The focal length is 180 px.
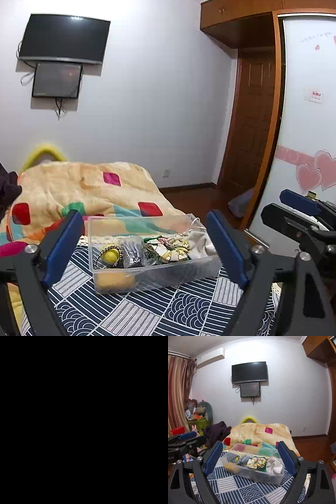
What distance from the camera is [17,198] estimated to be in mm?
517

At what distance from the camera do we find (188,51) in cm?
169.7

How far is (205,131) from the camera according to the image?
2.19 m

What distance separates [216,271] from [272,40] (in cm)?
223.6

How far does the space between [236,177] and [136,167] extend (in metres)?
1.62

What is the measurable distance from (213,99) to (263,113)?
0.64 m

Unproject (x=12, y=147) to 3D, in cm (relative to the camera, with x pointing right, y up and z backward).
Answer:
(-125.4, 16.5, -107.7)

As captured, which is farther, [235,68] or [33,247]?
[235,68]

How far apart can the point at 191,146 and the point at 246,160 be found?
27.82 inches

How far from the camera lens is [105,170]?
2.834 feet

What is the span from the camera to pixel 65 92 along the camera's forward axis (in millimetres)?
1145

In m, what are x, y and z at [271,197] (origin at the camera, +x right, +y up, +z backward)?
(0.826, -0.234, -1.267)

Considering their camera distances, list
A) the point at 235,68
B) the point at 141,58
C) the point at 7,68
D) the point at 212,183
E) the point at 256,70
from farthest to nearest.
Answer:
the point at 212,183
the point at 235,68
the point at 256,70
the point at 141,58
the point at 7,68

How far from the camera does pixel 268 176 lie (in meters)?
1.30

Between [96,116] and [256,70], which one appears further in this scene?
[256,70]

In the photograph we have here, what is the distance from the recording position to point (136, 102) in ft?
5.21

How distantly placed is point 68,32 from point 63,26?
8.0cm

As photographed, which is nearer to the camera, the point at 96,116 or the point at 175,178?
the point at 96,116

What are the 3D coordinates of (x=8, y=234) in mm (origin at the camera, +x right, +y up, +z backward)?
(-521, -230, -399)

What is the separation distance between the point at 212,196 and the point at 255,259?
2.33m

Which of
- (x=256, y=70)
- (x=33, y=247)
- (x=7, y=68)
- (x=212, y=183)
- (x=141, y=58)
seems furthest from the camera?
(x=212, y=183)

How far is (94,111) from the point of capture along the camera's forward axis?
140.3cm

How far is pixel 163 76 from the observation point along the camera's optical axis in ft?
5.38
